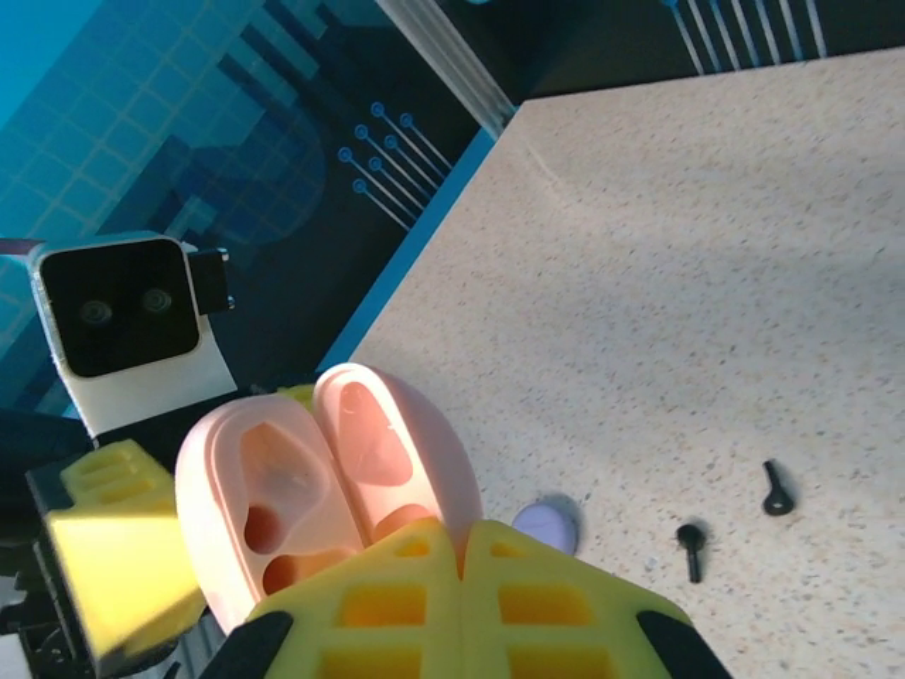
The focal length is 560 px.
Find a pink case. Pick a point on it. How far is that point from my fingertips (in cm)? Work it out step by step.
Where the fingertips would meet: at (462, 550), depth ≈ 9.3 cm
Pink case: at (287, 488), depth ≈ 8.9 cm
Ahead = object depth − fingertip depth = 8.9 − 9.3 = -0.4 cm
Right of the fingertips ≈ -2.8 cm
Down from the fingertips ≈ -1.1 cm
Distance = √(ahead² + right² + down²) = √((-0.4)² + (-2.8)² + (-1.1)²) = 3.0 cm
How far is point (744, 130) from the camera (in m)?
0.465
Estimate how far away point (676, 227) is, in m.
0.461
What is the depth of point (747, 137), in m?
0.459
